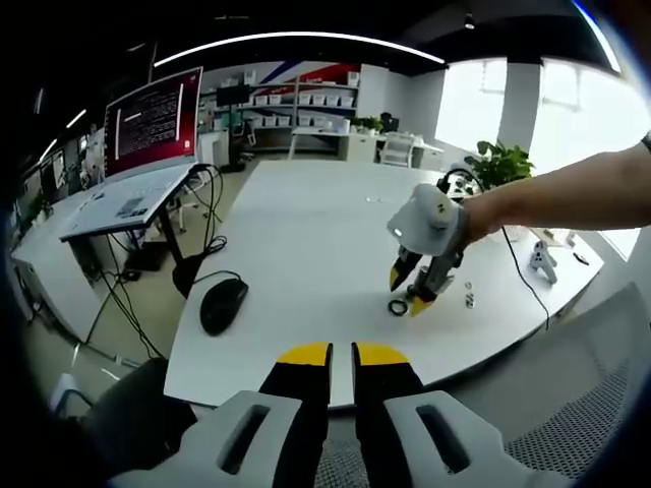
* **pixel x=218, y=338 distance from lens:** 27.2 cm
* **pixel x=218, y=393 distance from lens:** 20.1 cm
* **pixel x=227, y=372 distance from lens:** 23.0 cm
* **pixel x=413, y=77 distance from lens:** 453.0 cm
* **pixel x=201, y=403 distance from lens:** 18.3 cm
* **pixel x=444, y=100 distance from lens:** 361.4 cm
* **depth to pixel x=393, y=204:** 73.8 cm
